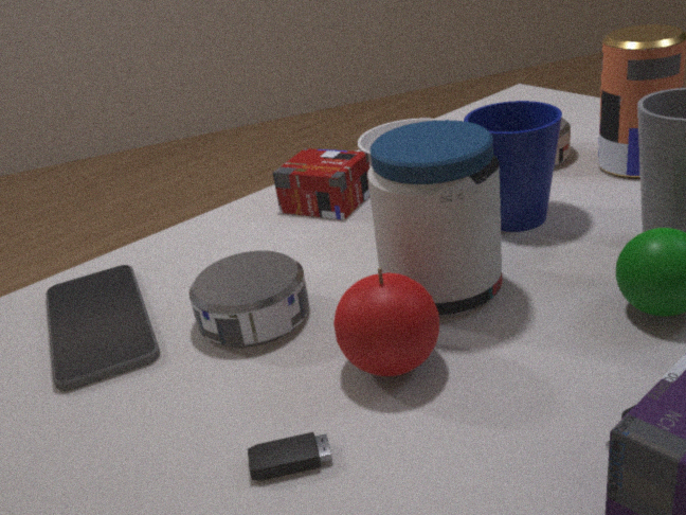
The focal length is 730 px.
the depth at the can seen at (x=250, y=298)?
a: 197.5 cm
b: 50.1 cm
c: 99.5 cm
b
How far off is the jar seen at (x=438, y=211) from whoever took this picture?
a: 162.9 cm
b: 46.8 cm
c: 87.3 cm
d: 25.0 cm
b
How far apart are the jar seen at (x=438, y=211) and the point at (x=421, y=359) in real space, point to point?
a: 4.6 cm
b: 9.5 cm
b
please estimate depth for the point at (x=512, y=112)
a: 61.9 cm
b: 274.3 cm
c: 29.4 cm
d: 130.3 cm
a
